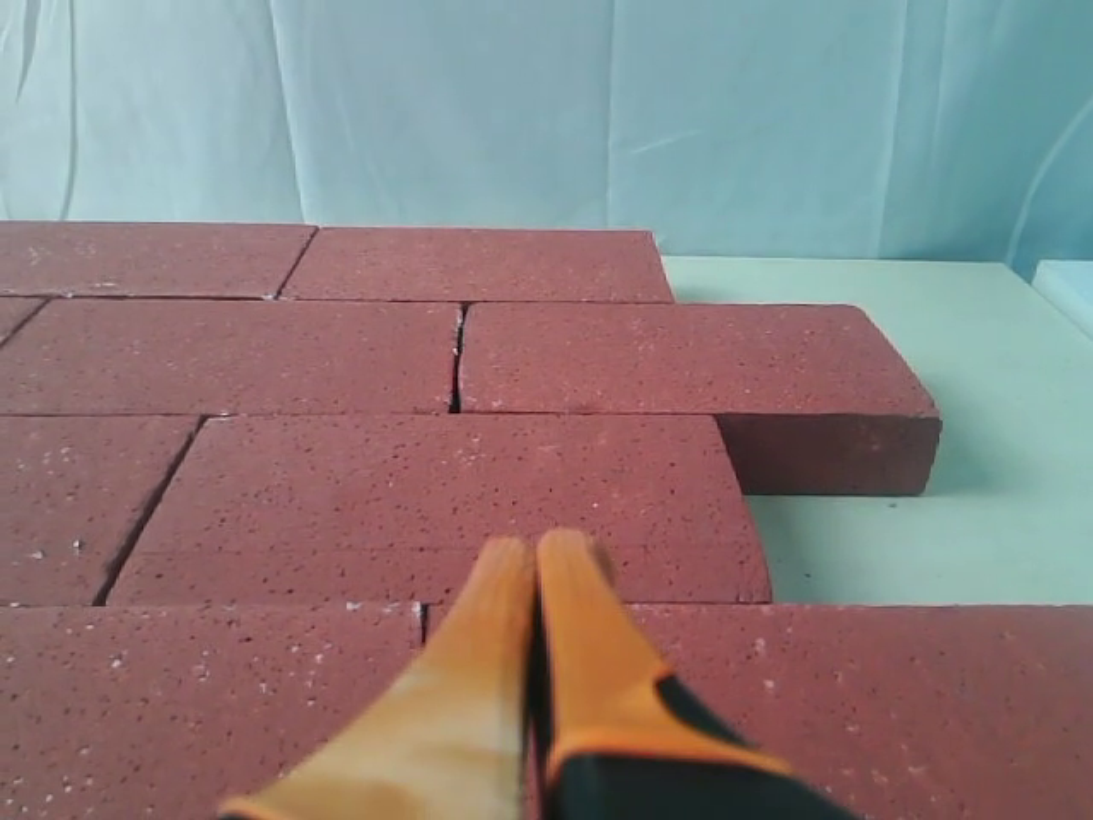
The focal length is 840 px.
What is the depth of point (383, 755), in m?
0.066
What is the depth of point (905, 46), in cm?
64.2
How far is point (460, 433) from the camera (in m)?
0.382
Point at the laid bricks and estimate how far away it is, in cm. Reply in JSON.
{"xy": [446, 487], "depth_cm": 34.7}
